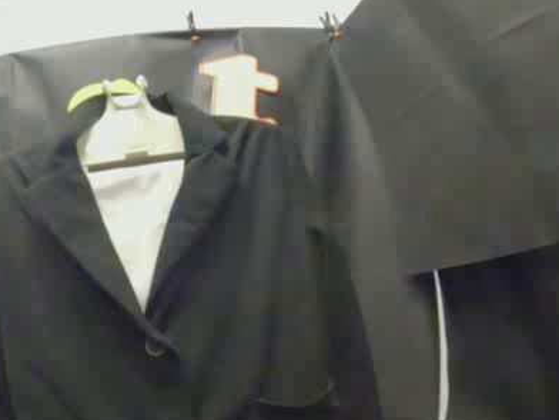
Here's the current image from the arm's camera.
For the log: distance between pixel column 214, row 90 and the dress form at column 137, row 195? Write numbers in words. Six hundred thirty-nine millimetres.
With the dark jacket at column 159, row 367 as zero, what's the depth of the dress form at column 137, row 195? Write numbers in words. Eighty-three millimetres.
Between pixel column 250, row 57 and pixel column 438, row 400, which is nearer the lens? Pixel column 438, row 400.
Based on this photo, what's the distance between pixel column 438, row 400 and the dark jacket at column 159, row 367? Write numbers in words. Seven hundred eighty-seven millimetres.
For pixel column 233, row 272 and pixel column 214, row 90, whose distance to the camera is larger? Pixel column 214, row 90.
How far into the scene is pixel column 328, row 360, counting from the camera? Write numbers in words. Four hundred sixty-one millimetres.
